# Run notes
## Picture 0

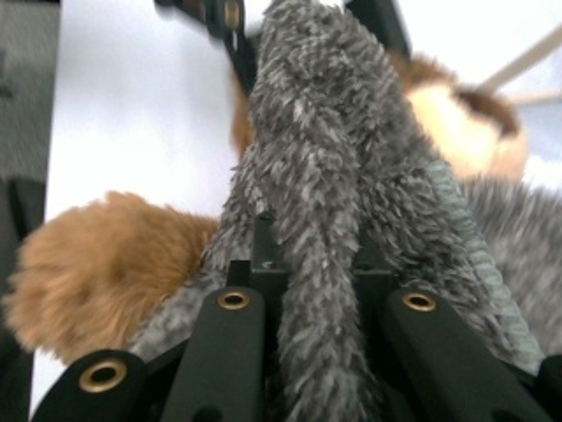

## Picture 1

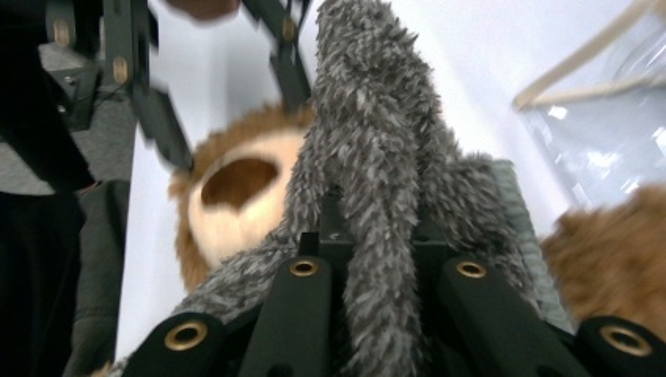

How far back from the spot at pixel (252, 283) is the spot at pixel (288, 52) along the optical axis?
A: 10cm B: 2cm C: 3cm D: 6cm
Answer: D
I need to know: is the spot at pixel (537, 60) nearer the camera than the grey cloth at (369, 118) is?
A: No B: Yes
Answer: A
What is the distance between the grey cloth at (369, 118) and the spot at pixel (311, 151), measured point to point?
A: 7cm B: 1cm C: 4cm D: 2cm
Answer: D
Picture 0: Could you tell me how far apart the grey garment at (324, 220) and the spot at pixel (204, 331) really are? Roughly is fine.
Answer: 3cm
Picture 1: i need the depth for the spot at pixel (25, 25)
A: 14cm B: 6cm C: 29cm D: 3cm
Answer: C
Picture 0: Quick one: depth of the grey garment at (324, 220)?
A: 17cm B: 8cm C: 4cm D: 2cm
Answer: B
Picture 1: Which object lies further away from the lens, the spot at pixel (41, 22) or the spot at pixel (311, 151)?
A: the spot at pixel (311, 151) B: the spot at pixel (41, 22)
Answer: B
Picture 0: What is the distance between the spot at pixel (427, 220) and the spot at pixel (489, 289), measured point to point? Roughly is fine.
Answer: 2cm
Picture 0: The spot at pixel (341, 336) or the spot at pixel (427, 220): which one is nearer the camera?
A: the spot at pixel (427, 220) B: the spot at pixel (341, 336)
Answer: B
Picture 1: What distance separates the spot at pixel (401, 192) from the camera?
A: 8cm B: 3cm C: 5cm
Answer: A
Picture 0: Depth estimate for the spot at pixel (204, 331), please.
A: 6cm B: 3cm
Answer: A
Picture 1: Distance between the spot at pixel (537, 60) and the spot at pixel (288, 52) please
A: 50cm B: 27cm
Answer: B
